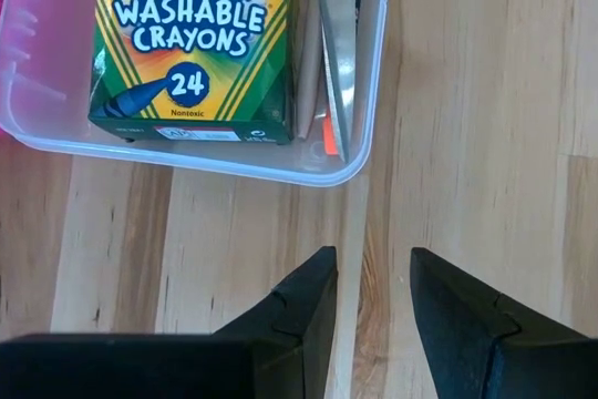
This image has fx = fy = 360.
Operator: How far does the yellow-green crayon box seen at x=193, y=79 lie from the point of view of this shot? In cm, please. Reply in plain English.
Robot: The yellow-green crayon box sits about 12.8 cm away.
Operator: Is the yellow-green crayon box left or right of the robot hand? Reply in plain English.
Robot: From what I can see, left.
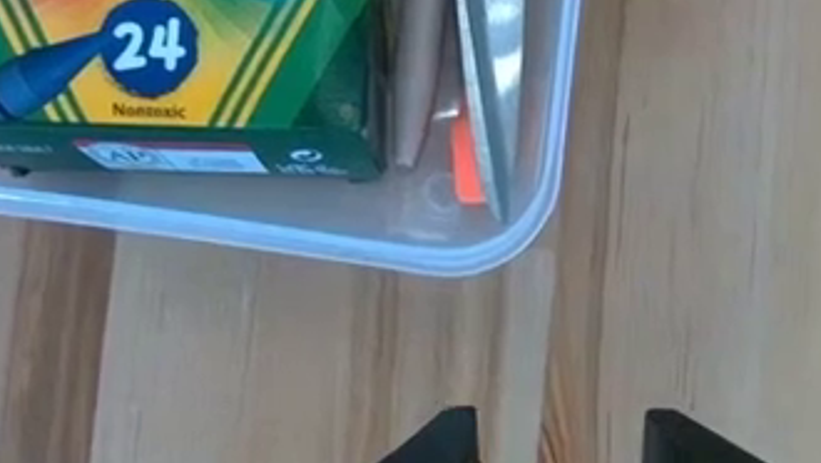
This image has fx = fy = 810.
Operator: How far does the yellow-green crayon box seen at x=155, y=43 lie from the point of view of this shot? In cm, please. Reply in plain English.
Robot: The yellow-green crayon box sits about 12.8 cm away.
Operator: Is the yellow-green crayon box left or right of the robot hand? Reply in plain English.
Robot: From what I can see, left.
